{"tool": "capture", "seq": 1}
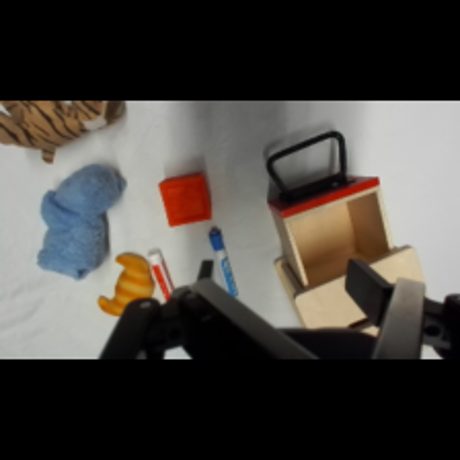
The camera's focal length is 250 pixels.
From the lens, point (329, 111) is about 341 millimeters away.
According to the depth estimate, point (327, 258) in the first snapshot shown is 395 millimeters from the camera.
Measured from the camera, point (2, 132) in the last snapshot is 278 millimeters away.
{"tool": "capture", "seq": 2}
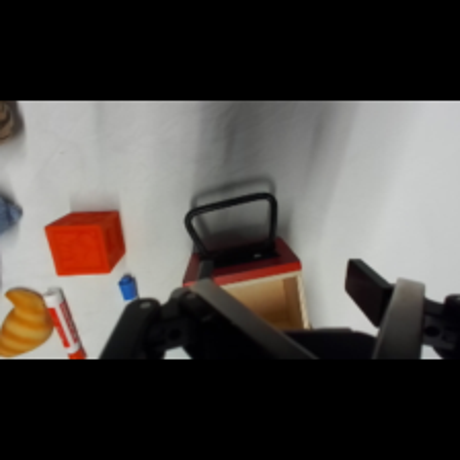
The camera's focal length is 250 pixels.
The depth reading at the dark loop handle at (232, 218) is 311 millimeters.
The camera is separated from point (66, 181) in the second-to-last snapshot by 305 millimeters.
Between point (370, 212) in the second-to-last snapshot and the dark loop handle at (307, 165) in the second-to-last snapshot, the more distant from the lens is the dark loop handle at (307, 165) in the second-to-last snapshot.
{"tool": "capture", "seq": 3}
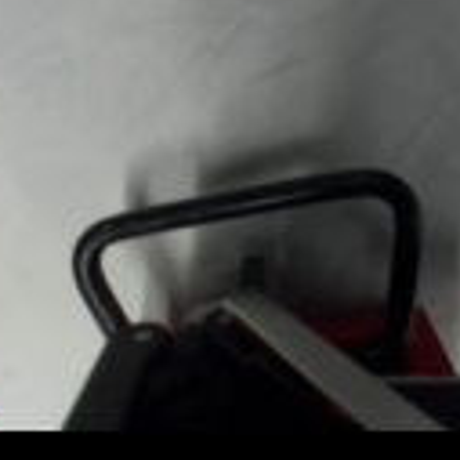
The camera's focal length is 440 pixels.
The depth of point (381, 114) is 142 millimeters.
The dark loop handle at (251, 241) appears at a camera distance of 167 millimeters.
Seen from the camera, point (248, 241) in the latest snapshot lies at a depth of 167 millimeters.
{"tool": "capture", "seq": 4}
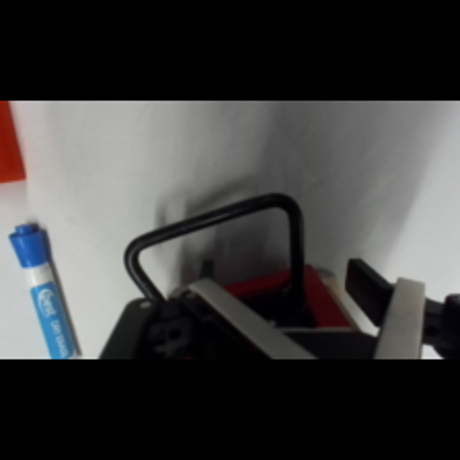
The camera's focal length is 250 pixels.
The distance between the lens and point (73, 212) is 180 millimeters.
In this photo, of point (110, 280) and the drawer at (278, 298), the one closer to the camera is the drawer at (278, 298).
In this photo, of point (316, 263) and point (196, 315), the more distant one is point (316, 263).
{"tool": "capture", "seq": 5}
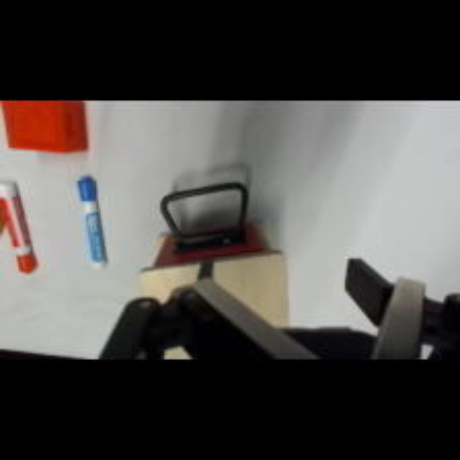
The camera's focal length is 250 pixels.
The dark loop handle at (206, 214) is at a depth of 347 millimeters.
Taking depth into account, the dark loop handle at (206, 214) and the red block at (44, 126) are 200 millimeters apart.
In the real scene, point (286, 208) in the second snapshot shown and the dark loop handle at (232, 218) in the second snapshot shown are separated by 68 millimeters, point to point.
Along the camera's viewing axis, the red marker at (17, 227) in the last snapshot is 319 millimeters out.
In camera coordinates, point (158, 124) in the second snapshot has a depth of 269 millimeters.
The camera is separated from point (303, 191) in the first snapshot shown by 322 millimeters.
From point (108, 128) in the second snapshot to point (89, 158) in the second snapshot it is 40 millimeters.
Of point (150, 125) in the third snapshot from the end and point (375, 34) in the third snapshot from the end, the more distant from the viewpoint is point (150, 125) in the third snapshot from the end.
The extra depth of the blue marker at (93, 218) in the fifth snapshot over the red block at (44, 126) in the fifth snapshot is 72 millimeters.
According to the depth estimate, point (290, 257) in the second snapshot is 251 millimeters from the camera.
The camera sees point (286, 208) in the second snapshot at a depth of 311 millimeters.
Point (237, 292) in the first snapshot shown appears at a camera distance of 414 millimeters.
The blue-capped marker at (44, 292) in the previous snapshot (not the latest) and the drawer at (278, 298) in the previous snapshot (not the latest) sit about 171 millimeters from each other.
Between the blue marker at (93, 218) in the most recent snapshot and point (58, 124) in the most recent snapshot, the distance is 117 millimeters.
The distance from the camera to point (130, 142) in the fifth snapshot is 308 millimeters.
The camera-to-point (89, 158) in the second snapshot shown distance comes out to 276 millimeters.
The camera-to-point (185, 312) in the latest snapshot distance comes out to 103 millimeters.
